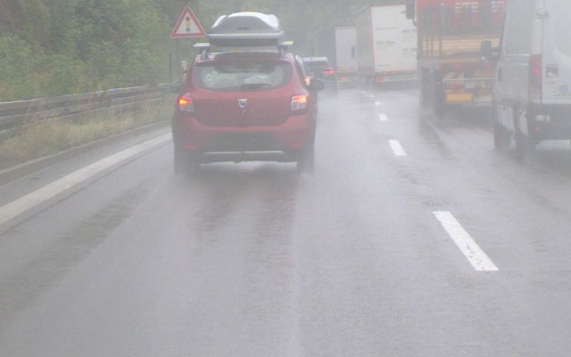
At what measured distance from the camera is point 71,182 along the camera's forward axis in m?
28.0

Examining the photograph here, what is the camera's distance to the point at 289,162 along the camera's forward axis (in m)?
28.5

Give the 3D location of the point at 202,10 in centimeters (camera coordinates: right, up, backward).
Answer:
(-273, 545, -7929)

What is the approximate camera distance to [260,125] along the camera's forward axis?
28154 mm

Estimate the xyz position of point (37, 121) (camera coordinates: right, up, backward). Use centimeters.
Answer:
(-356, 82, -3490)

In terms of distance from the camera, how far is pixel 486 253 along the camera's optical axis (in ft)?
58.4

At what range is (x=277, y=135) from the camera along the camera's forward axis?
2814 centimetres

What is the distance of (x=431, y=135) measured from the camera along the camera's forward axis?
48.0m

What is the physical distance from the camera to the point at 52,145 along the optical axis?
112 ft

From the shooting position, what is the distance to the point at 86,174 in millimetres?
29601

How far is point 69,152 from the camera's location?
109 ft
